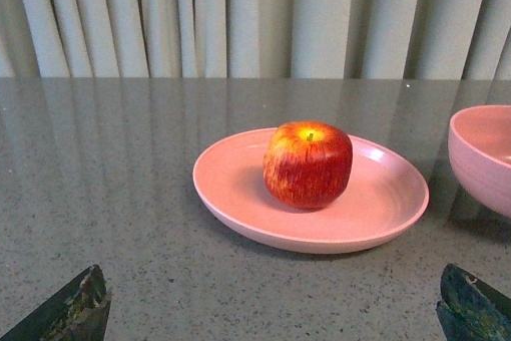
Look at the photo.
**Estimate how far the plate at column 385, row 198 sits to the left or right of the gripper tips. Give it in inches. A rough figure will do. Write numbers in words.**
Right by five inches

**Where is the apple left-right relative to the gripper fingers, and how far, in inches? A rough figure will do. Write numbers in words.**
Right by two inches

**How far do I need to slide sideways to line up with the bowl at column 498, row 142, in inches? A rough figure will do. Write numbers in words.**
Right by nine inches

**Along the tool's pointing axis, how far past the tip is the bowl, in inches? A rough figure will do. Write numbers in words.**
Ten inches

